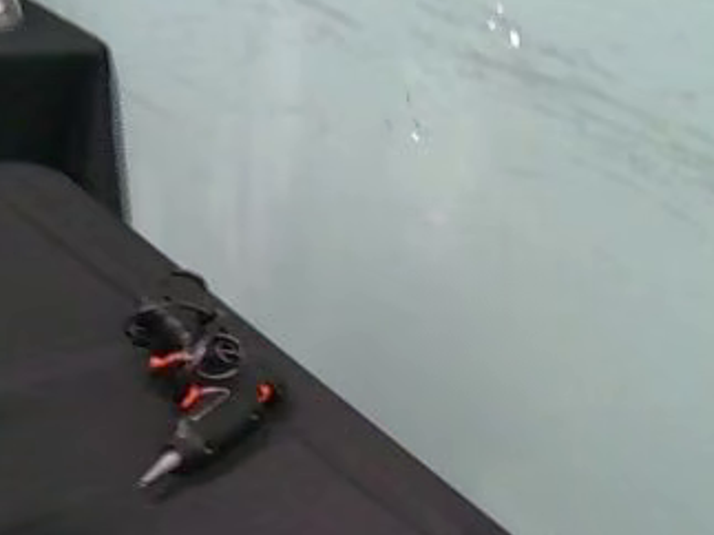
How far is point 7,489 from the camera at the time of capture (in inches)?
16.63

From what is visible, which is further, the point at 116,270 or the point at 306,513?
the point at 116,270

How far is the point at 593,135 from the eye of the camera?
2.281 feet

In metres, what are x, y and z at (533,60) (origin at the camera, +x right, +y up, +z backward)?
(0.137, 0.161, -0.724)

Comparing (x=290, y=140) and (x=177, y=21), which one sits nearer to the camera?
(x=290, y=140)

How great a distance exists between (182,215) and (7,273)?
21.69 inches

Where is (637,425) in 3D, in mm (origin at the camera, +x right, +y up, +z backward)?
(222, -127, -705)

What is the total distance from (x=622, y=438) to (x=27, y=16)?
1.00 metres

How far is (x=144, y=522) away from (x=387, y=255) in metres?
0.50

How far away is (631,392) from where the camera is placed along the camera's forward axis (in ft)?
2.31

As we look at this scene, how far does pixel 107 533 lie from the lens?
1.348 feet

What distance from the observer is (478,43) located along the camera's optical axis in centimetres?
76.1

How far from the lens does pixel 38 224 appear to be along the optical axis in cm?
68.2

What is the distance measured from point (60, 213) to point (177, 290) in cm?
20.8

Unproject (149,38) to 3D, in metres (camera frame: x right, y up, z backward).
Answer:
(-0.268, 0.292, -1.135)

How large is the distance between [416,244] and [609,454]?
262 millimetres

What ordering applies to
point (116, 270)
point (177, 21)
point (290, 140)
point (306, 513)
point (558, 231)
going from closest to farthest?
point (306, 513)
point (116, 270)
point (558, 231)
point (290, 140)
point (177, 21)

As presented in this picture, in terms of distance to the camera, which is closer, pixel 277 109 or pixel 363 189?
pixel 363 189

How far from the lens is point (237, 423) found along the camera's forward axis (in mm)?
484

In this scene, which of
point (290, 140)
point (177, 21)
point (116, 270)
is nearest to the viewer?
point (116, 270)

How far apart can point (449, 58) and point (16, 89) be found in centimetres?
59.3

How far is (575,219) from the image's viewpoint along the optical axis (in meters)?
0.72

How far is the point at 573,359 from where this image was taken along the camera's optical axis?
0.74 meters
